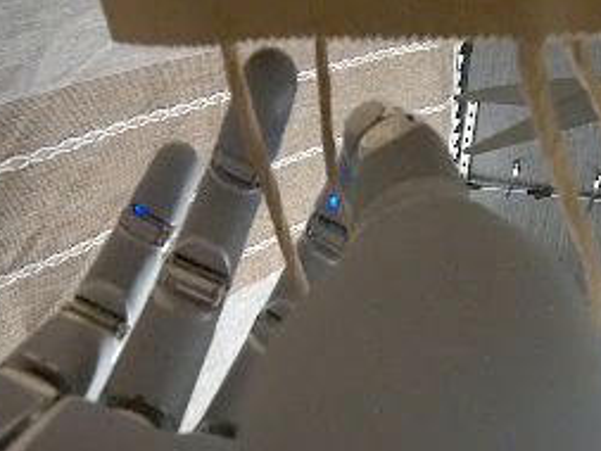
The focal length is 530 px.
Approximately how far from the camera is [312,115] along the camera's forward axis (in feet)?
2.813

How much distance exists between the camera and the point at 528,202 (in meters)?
2.108

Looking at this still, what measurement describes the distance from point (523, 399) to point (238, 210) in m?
0.084

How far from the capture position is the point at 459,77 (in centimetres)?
111.3

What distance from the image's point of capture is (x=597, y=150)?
1.903m

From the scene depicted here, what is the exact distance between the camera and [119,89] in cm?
64.5

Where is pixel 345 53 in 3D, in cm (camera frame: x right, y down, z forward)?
(7.1, -24.5, 88.0)

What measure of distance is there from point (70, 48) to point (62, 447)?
2.009 ft

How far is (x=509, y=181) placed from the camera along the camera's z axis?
2.128m

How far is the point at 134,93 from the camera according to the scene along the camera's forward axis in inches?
25.87

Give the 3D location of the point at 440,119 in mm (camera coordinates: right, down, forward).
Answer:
(279, -189, 1095)

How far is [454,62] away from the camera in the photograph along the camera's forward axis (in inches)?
43.06

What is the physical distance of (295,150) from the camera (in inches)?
33.42

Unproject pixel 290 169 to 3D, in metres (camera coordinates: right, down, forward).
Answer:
(-0.015, -0.077, 0.851)
